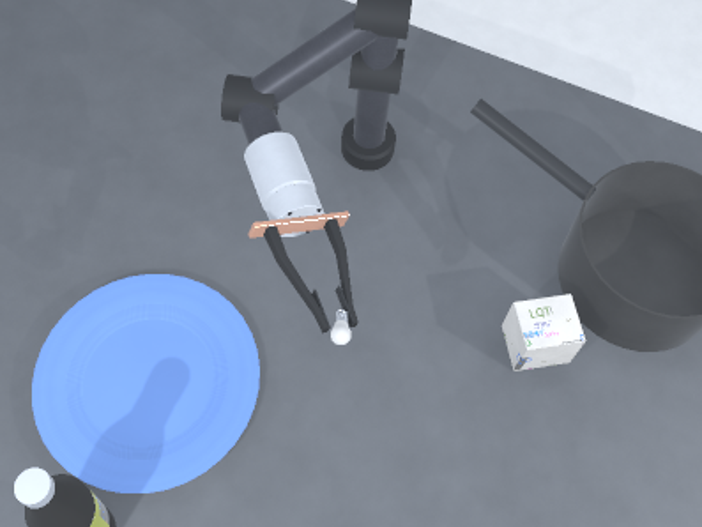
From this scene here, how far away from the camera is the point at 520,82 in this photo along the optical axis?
1.278 m

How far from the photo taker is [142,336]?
1.094 m

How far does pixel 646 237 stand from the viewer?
3.867 feet

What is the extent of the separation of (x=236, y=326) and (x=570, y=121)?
0.535m

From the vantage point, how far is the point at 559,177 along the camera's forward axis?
1.082 meters

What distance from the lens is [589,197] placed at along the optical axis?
3.534 ft

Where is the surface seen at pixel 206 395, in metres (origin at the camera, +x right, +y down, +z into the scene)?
(-0.165, 0.148, 1.069)

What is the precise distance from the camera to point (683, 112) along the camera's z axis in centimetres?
232.0

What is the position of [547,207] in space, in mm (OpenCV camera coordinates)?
(254, -73, 1195)

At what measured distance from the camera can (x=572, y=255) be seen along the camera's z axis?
1088mm

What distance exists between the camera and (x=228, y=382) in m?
1.069

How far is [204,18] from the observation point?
1301 mm

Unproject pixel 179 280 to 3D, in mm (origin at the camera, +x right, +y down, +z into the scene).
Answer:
(-206, 19, 1114)
